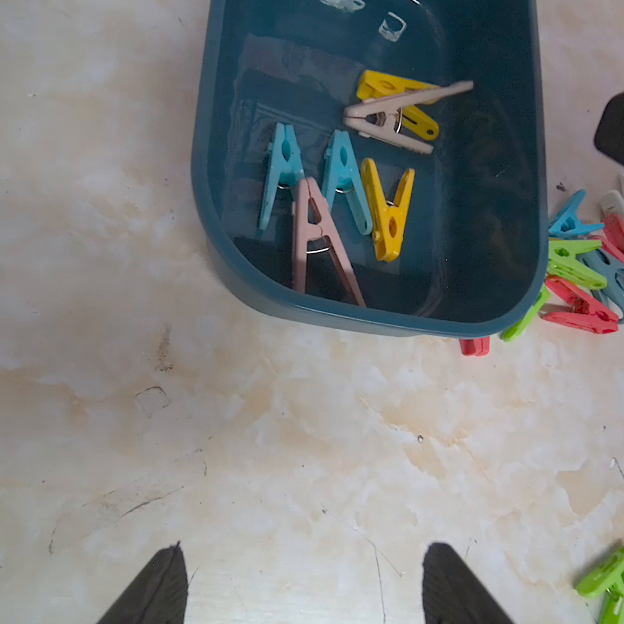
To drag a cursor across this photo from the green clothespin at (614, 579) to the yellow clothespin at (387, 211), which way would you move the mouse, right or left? left
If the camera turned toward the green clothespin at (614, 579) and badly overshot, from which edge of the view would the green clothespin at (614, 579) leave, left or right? left
